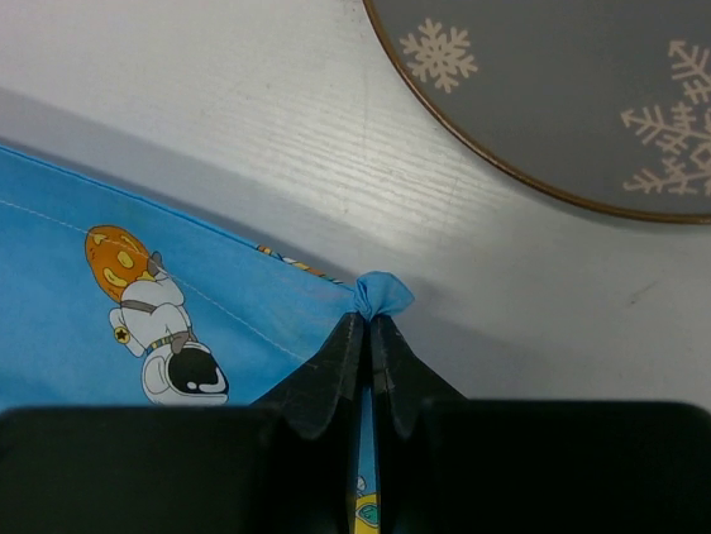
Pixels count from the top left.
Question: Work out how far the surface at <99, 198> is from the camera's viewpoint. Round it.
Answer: 8 inches

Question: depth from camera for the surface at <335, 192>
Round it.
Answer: 7 inches

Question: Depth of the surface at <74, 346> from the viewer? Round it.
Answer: 8 inches

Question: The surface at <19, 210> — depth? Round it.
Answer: 8 inches

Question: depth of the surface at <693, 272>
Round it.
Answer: 6 inches

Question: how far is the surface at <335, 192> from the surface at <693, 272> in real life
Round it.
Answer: 5 inches

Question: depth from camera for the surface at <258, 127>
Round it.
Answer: 8 inches

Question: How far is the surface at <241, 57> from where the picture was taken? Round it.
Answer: 8 inches

